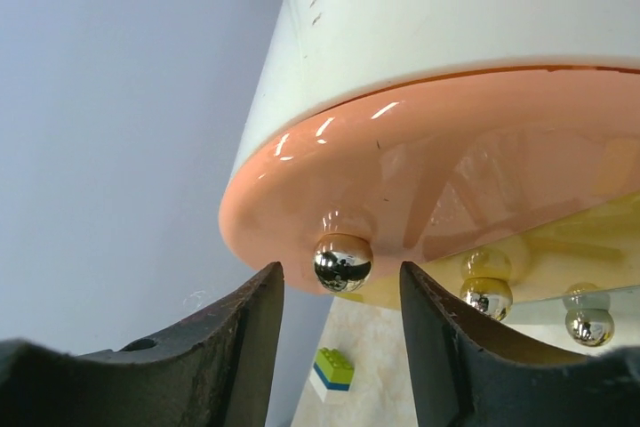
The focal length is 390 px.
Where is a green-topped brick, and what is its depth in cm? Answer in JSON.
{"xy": [337, 369], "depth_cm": 50.9}
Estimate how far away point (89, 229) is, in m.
0.537
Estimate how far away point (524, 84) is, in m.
0.081
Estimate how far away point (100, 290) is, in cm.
55.8
